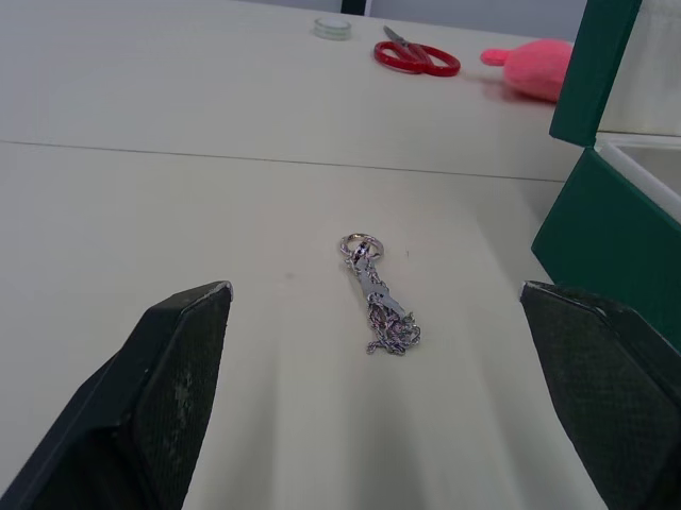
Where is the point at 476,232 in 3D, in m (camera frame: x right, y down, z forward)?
(0.071, -0.010, 0.222)

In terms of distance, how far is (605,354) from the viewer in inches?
2.76

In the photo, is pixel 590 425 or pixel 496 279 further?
pixel 496 279

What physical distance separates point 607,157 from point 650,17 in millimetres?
67

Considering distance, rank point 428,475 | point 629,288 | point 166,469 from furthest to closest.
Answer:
1. point 629,288
2. point 428,475
3. point 166,469

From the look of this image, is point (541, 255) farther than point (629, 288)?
Yes

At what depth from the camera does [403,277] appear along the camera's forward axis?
18.8 centimetres

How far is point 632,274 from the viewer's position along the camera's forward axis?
6.24 inches

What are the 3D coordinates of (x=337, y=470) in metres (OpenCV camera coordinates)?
(-0.001, 0.064, 0.123)

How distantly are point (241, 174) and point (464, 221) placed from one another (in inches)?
4.95

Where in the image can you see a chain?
(375,301)

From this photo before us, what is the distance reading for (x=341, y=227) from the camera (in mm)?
210

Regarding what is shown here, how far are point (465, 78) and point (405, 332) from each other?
0.334 m

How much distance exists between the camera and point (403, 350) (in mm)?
157

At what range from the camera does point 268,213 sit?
21.2 cm

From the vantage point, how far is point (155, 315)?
2.91 inches

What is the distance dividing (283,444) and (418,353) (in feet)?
0.197

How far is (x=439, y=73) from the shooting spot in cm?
40.5
